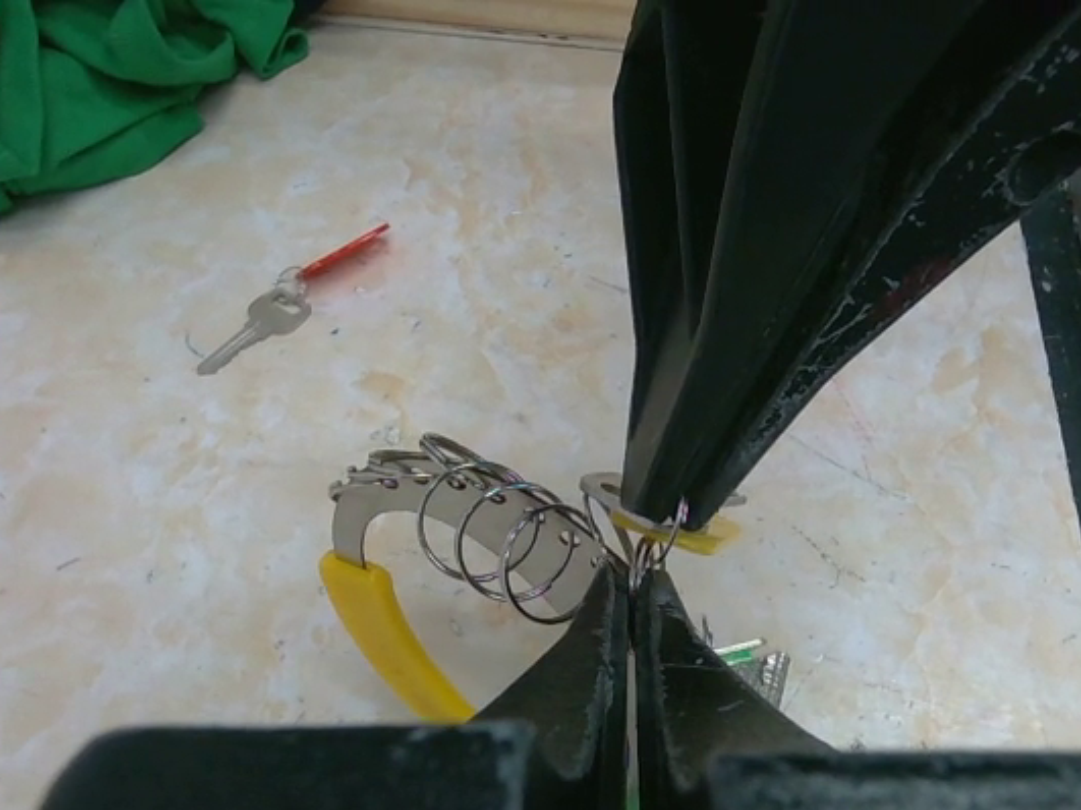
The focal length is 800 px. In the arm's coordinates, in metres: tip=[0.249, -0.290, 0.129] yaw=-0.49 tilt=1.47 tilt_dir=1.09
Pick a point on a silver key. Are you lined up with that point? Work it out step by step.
Silver key: at (275, 314)
Where the gripper would land, going straight down: (651, 761)
Gap right in the image ~ -0.160 m
Gap up in the image ~ 0.182 m
Image right, in the arm's axes = (cos(yaw), sin(yaw)) = (cos(-0.49), sin(-0.49)) = (0.882, -0.471)
Image up, in the arm's axes = (-sin(yaw), cos(yaw)) = (0.471, 0.882)
Move = gap right * image right + gap up * image up = -0.160 * (0.882, -0.471) + 0.182 * (0.471, 0.882) = (-0.055, 0.236) m
Target = tip + move = (0.249, -0.290) + (-0.055, 0.236) = (0.194, -0.054) m
Distance to move = sqrt((-0.055)**2 + 0.236**2) = 0.242 m
Lined up (within 0.02 m)? 0.242 >= 0.02, so no
